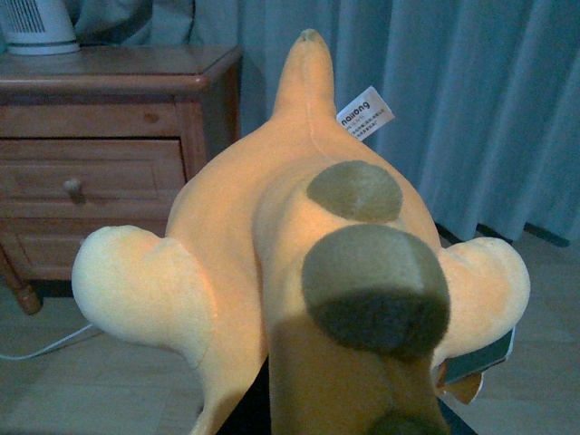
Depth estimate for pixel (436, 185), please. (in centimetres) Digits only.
99.7
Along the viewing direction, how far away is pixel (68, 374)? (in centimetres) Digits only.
70.3
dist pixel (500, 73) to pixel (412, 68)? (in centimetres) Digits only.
19.4
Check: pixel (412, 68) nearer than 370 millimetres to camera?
no
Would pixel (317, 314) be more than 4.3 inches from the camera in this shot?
no
